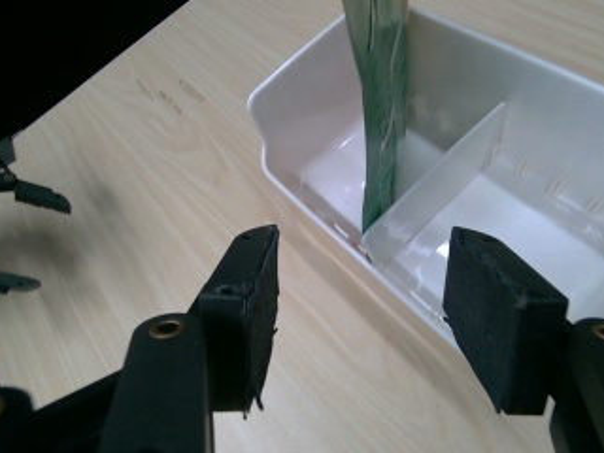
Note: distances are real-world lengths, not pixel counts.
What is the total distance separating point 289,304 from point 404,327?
0.273 feet

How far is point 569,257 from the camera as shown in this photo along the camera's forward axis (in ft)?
0.826

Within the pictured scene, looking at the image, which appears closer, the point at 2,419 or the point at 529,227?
the point at 2,419

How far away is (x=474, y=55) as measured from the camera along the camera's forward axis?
0.249 m

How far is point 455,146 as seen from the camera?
0.243m

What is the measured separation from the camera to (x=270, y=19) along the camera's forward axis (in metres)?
0.453

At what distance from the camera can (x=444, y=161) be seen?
244 millimetres

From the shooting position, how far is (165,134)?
42.0cm

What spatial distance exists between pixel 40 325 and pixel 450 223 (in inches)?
13.70

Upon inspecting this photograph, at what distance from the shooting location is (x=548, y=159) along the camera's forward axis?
0.262 m

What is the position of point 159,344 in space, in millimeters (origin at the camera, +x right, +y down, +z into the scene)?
(-22, 18, 65)

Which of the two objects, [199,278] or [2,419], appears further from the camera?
[199,278]

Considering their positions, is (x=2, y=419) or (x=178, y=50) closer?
(x=2, y=419)

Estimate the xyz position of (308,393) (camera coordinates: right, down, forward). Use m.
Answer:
(0.005, 0.109, 0.267)

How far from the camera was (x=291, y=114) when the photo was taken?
0.299 m

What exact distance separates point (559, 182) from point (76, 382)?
1.251 feet

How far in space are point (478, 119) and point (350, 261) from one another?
136 millimetres

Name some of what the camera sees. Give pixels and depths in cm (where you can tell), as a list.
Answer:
- packet (380, 104)
- bin (301, 104): 30.1 cm
- white divider (452, 178): 26.7 cm
